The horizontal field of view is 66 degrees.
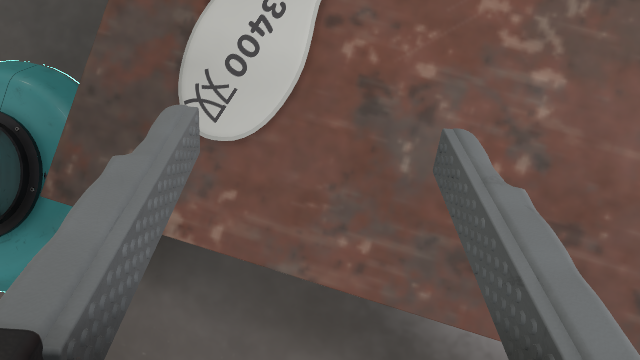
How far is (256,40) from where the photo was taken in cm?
34.0

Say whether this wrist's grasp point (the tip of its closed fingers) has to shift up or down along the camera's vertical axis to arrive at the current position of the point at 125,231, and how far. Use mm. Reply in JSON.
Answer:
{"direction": "down", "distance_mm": 24}

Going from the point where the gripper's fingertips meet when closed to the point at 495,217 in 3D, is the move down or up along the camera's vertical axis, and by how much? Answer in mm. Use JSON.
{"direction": "down", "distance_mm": 23}

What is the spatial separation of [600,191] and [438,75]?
0.128 m

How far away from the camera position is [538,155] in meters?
0.323

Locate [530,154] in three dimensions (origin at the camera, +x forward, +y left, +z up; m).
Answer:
(0.323, -0.137, 0.017)

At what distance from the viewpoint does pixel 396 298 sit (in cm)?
32.9

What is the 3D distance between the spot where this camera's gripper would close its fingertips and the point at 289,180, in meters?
0.172

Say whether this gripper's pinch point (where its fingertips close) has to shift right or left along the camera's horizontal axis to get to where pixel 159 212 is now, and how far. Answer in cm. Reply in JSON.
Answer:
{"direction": "left", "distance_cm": 3.9}

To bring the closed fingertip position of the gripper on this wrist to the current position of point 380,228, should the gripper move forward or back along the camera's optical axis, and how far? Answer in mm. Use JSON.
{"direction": "forward", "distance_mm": 164}

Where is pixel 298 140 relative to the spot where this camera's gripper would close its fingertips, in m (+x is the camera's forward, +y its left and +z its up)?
(0.171, 0.015, 0.013)

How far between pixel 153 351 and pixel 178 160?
1.095 m

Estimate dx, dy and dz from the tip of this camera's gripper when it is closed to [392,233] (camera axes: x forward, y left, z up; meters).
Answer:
(0.163, -0.048, -0.049)

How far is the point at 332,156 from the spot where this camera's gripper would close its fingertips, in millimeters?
168

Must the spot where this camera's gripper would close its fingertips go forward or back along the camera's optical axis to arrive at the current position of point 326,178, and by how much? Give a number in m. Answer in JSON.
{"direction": "forward", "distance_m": 0.168}

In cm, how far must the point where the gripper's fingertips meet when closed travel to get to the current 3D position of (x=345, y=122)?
17.1

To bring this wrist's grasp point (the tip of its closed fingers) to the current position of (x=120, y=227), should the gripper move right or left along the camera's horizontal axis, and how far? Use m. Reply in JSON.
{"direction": "left", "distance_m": 0.041}

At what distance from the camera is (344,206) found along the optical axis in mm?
334

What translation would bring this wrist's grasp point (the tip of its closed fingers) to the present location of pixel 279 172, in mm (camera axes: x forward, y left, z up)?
(171, 28, -8)
